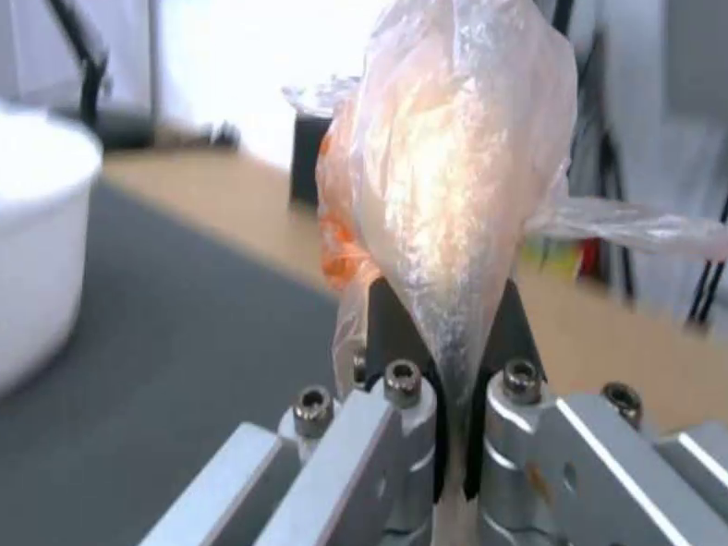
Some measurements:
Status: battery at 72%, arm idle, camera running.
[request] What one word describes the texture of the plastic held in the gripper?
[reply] Crinkled
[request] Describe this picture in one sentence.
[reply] A robot gripper holds a crumpled, see-through plastic bag above a table with a dark grey mat and a white container on the left.
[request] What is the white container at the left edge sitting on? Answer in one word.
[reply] Mat
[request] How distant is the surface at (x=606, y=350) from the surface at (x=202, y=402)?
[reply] ~34.8 cm
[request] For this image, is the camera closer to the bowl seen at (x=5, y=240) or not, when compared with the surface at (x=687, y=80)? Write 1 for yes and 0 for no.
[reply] 1
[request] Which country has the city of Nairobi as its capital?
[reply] Kenya
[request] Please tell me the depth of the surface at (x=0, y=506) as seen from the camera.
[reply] Roughly 23.2 cm from the viewpoint.
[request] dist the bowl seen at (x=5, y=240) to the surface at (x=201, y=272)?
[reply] Just about 18.0 cm.
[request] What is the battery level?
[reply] 72%
